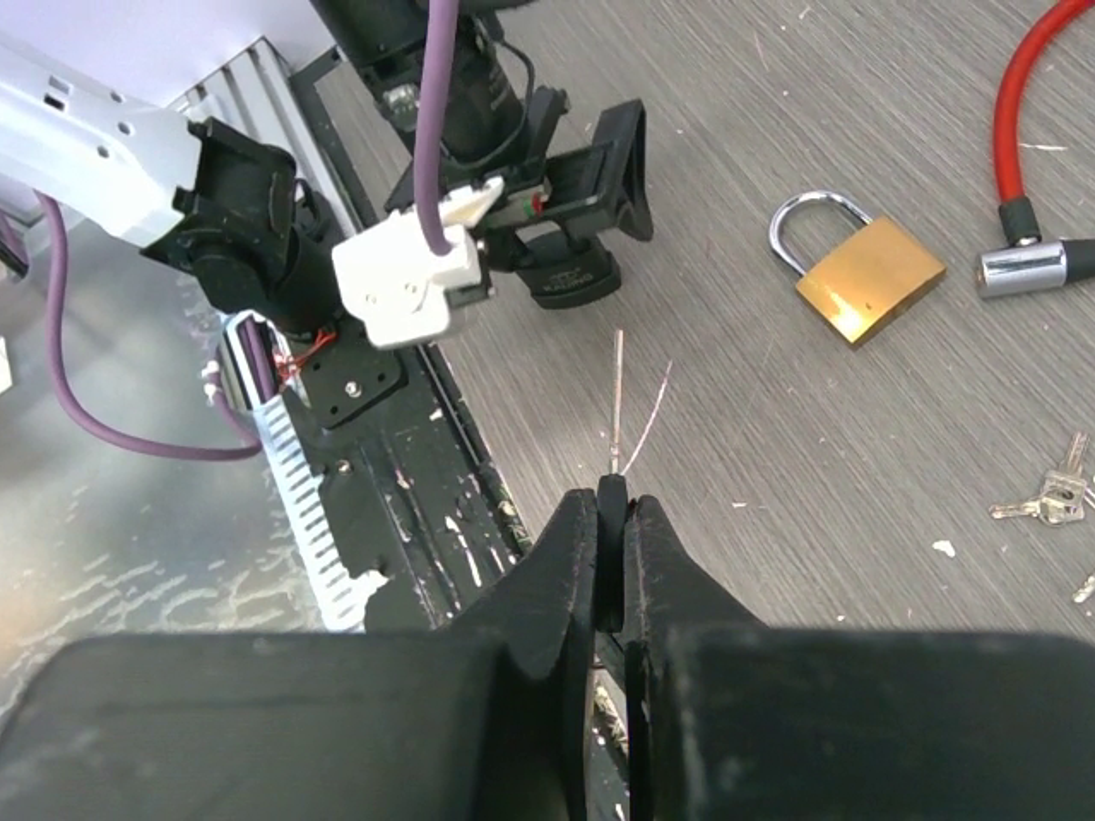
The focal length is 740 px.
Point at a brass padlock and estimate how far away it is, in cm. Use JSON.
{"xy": [876, 272], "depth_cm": 41.2}
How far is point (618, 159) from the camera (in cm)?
33.5
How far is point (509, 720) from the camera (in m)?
0.044
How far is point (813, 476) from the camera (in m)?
0.403
